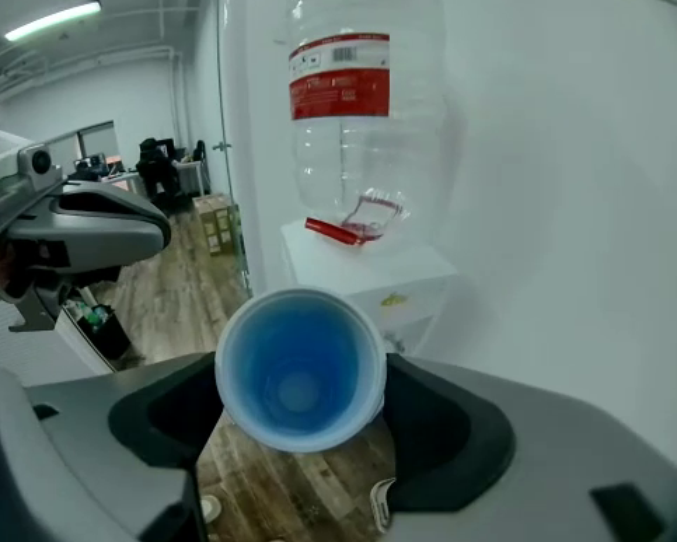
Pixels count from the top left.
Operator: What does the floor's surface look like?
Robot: It has a brown wood-plank pattern with visible grain.
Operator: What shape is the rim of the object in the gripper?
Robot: The rim is round.
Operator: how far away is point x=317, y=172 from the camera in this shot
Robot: 11.9 inches
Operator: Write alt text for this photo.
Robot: A robot gripper holds a cup in front of a water dispenser in a white-walled office.
